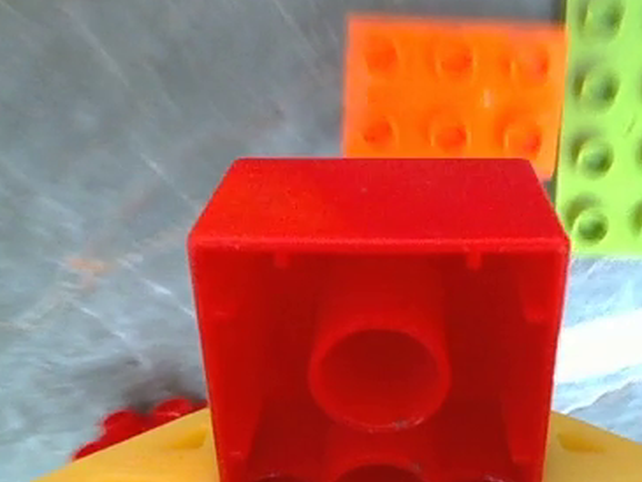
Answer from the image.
Question: Let me know whether the point at (x=583, y=32) is farther from the camera than 2 inches.
a: Yes
b: No
Answer: a

Question: Tell me which of the point at (x=352, y=386) and the point at (x=532, y=102) is more distant from the lens.
a: the point at (x=532, y=102)
b: the point at (x=352, y=386)
Answer: a

Question: Pick the farther one: the point at (x=463, y=206) or the point at (x=639, y=298).
a: the point at (x=463, y=206)
b: the point at (x=639, y=298)
Answer: b

Question: Estimate depth: the point at (x=567, y=387).
a: 12 inches
b: 20 inches
c: 34 inches
d: 7 inches
Answer: d

Question: the depth at the point at (x=48, y=331)?
a: 13 inches
b: 8 inches
Answer: b

